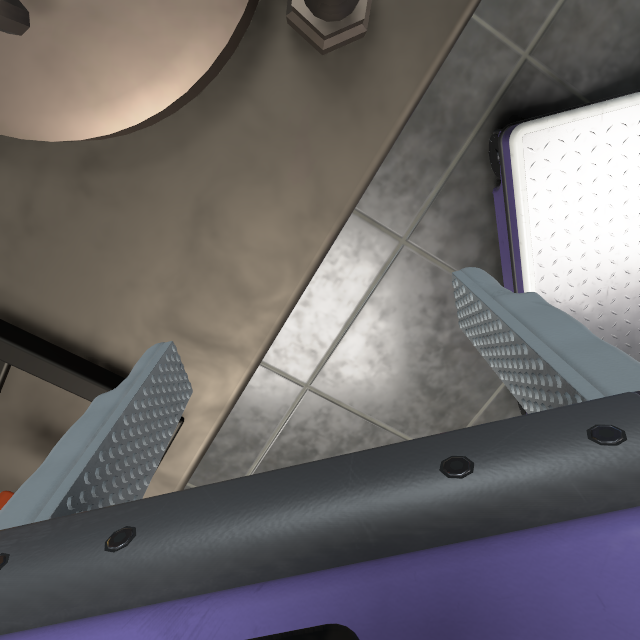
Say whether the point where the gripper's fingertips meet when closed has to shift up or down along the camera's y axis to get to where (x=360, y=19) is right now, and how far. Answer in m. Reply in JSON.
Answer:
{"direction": "up", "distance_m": 0.161}

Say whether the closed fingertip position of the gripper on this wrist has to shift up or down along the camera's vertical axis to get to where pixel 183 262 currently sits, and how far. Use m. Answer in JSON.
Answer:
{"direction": "up", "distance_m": 0.045}

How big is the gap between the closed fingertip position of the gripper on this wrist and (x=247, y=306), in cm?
15.8

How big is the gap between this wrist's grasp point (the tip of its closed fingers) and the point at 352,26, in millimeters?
176

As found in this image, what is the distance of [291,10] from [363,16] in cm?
4.0

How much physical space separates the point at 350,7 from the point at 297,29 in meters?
0.040

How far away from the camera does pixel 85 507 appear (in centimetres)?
11.0

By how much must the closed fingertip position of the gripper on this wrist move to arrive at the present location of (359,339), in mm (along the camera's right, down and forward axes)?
(102, 44, 1011)

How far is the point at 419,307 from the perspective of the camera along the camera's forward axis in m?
1.168

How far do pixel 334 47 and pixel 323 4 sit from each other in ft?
0.124

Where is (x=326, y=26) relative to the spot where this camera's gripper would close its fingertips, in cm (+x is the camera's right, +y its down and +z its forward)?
(0.5, -15.8, 5.8)

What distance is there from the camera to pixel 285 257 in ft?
1.058

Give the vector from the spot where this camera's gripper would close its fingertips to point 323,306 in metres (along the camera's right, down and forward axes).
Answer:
(0.010, -0.039, 0.977)

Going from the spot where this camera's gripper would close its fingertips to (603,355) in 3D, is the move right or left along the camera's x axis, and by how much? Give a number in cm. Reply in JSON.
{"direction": "right", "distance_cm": 6.2}

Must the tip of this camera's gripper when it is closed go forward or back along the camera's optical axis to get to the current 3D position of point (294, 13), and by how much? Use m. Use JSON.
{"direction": "forward", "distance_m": 0.067}

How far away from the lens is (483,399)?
4.154 feet

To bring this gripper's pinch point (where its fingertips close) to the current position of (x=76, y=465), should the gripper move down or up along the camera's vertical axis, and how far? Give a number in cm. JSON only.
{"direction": "down", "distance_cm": 3.0}

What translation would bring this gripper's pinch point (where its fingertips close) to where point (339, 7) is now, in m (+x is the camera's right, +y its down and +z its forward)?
(0.011, -0.161, 0.047)

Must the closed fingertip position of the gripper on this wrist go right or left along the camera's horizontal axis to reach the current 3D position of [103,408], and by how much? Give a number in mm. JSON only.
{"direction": "left", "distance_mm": 63}

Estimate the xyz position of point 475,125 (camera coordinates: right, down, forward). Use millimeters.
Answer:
(338, -422, 1018)
